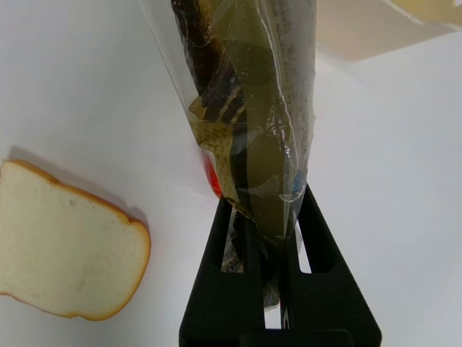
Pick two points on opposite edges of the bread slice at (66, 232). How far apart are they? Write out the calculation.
Actual size ~ 10.6 cm
Endpoints: (36, 306), (84, 192)
Size in the image = sqrt((84 - 36)**2 + (306 - 192)**2) = 124 px
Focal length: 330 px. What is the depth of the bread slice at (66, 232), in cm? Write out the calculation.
Distance = focal length * actual size / size in the image = 330 * 10.6 / 124 = 28.2 cm
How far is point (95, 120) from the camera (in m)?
0.28
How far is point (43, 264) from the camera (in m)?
0.27
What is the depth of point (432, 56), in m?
0.33
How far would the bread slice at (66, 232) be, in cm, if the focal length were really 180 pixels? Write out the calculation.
Distance = focal length * actual size / size in the image = 180 * 10.6 / 124 = 15.4 cm
